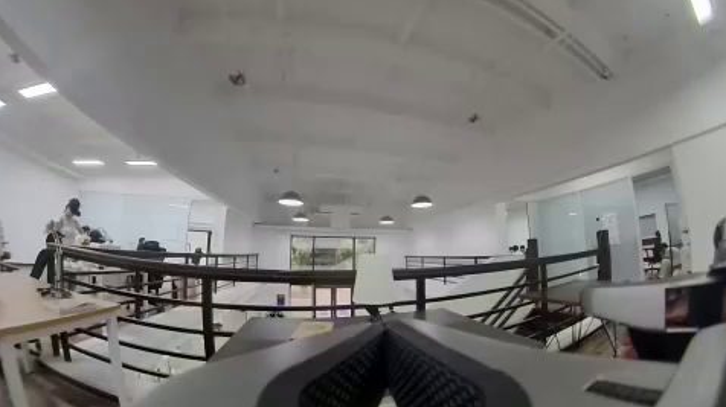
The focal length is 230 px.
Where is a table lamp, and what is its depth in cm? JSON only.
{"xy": [375, 281], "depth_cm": 76.7}
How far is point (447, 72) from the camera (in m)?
2.781
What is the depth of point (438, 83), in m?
3.014
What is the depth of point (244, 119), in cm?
350.7
